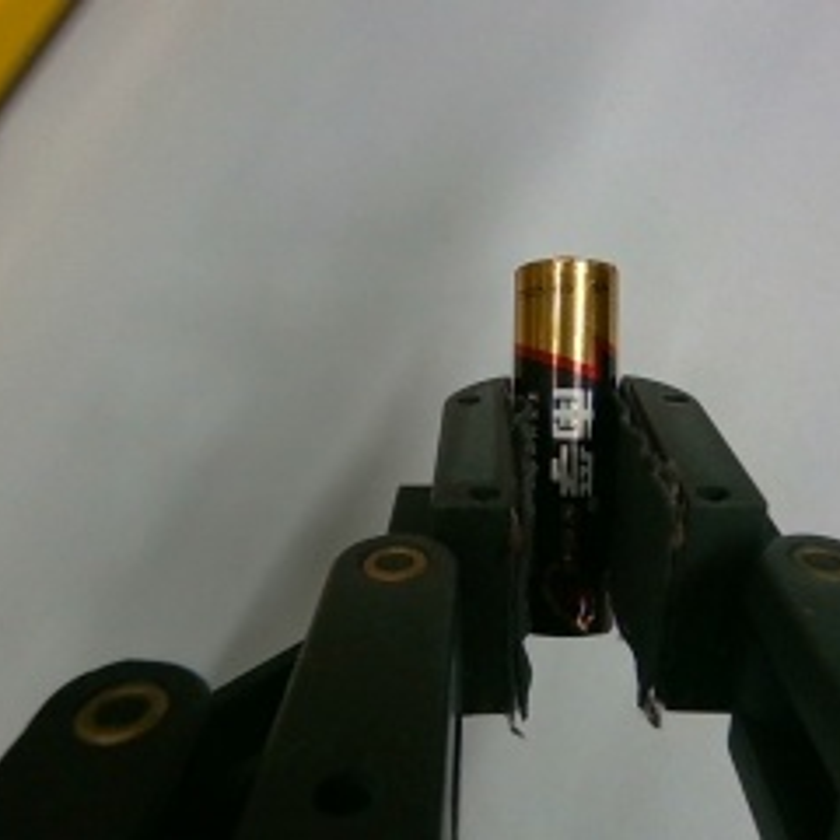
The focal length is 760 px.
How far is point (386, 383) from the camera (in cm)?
17.5
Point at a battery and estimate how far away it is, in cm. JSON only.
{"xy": [568, 285], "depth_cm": 8.7}
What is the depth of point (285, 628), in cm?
16.2
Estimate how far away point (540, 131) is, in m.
0.191
